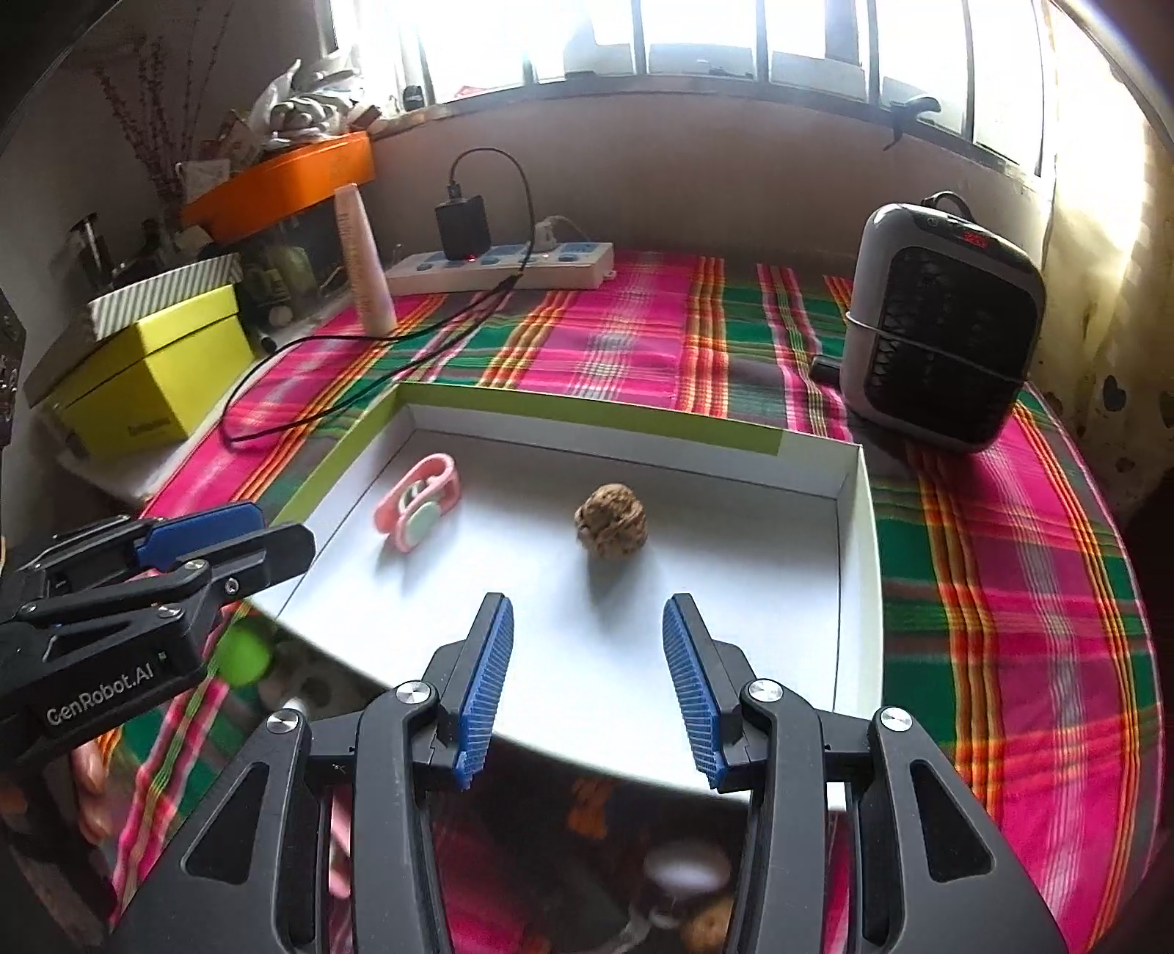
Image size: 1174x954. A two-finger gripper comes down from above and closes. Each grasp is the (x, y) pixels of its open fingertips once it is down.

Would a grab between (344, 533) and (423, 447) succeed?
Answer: No

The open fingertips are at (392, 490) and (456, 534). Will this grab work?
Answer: Yes

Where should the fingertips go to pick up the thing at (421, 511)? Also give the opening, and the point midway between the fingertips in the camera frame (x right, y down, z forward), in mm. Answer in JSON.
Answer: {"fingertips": [[383, 561], [472, 467]], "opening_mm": 67, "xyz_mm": [-73, 9, 208]}

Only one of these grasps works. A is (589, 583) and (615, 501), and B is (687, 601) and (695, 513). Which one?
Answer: A

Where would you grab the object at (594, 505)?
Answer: [[553, 545], [674, 538]]

